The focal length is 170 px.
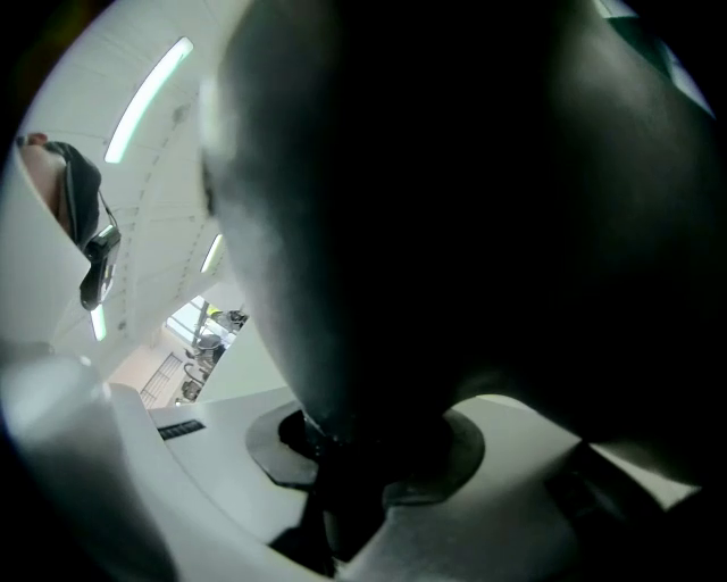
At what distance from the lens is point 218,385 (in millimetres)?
653

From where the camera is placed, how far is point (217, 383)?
656 mm
